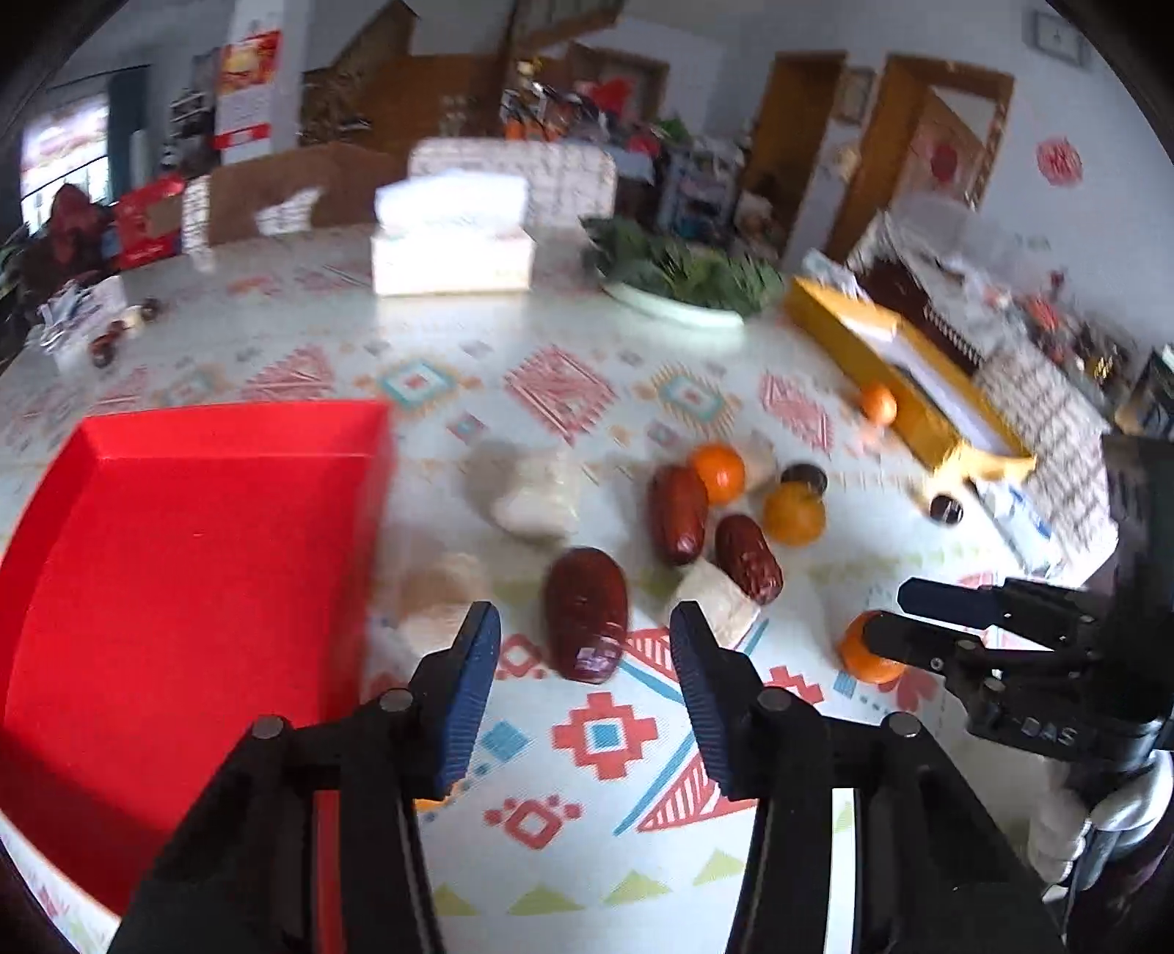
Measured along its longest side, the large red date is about 49 mm.
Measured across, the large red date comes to 31 mm.
